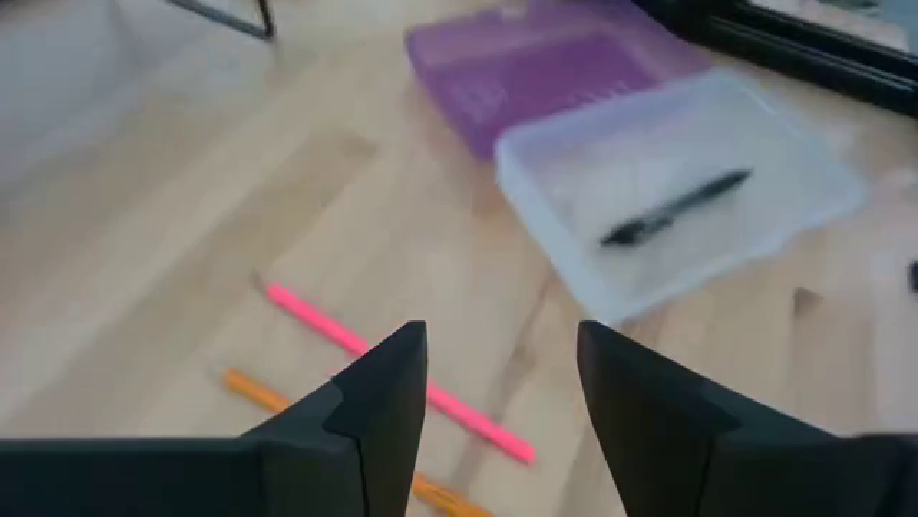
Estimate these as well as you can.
- How far do I need to slide sideways to line up with the pink pencil at <514, 445>? Report lengths in cm. Leave out the unit. Positive means right.
= 1.3
- What is the remaining forward travel for the fingers to reach the orange pencil at <422, 490>? Report lengths in cm. Leave out the unit.
= 5.9
- In this image, how far are the gripper's fingertips from the black pen? Report lengths in cm. Leave out the unit.
= 20.5
- In this wrist-cam shot, is the purple lid right of the fingers? Reply YES or NO.
= YES
- How far left/right must the TCP travel to sit in line with the orange pencil at <422, 490>? Report lengths in cm. Leave out the unit. Count right as positive.
= -2.8
- What is the depth value of the pink pencil at <514, 445>? Report lengths in cm. Leave out the unit.
= 21.5
- What is the remaining forward travel for the fingers to reach the purple lid? Report lengths in cm. Leave out the unit.
= 32.1
